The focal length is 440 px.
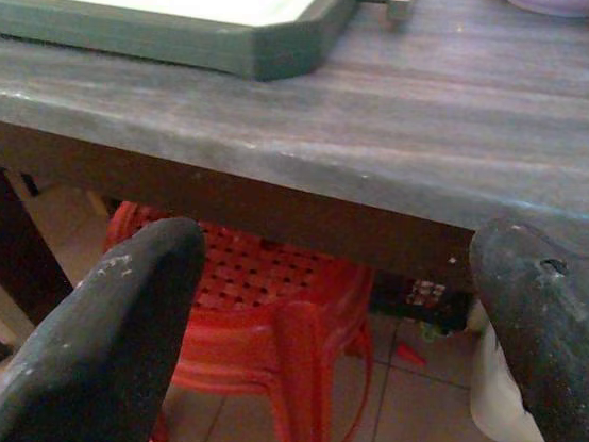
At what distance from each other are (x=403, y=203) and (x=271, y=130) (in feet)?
0.18

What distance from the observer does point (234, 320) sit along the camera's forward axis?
0.39 meters

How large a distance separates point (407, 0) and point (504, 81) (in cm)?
7.0

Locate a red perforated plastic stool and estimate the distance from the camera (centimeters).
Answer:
(280,315), 39.4 centimeters

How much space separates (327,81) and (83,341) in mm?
154

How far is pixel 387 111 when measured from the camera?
170mm

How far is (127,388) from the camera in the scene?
0.212 ft

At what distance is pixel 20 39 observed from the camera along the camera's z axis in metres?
0.21

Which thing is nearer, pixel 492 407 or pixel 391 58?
pixel 391 58

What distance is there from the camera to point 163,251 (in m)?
0.08

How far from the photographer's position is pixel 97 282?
6.9cm

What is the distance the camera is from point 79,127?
17.7cm

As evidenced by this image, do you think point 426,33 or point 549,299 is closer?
point 549,299

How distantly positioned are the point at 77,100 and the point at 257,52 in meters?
0.07

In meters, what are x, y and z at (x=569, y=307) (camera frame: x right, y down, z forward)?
(0.043, 0.013, 0.065)

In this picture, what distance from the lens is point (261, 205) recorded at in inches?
7.06

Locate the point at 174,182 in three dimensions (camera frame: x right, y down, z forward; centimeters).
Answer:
(-5.1, -1.6, 18.8)

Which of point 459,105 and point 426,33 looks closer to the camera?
point 459,105
